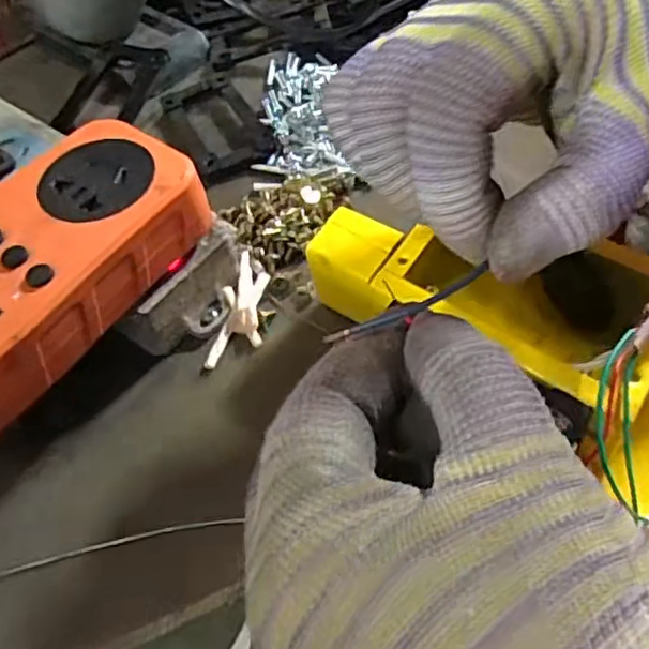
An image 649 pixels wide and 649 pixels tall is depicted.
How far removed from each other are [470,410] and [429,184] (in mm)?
57

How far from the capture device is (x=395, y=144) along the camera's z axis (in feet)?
0.57

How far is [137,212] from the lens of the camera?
23.1cm

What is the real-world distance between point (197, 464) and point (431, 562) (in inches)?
5.67

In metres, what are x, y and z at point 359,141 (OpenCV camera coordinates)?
(0.010, -0.051, 0.179)

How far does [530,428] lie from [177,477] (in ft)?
0.49

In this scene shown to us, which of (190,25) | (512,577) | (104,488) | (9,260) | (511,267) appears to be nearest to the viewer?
(512,577)

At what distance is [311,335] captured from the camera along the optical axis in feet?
0.91

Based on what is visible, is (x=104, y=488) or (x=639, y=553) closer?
(x=639, y=553)

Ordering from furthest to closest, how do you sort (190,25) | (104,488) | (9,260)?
(190,25) → (104,488) → (9,260)

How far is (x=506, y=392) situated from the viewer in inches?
5.67

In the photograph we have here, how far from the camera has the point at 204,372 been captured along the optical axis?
0.895 ft

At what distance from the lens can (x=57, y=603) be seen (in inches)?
8.95

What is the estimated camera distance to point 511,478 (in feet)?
0.43

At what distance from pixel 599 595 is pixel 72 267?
17.8 centimetres

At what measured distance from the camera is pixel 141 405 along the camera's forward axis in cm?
26.4

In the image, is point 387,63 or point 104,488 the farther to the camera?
point 104,488

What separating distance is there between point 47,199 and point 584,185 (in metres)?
0.18

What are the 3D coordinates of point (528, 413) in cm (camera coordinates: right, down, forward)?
(4.3, 1.9, 14.0)

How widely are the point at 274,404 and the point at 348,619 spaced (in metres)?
0.14

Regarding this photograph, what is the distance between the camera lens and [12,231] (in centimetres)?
22.9

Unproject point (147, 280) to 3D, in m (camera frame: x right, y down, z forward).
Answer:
(-0.065, -0.017, 0.246)

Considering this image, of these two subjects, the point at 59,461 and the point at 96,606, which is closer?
the point at 96,606
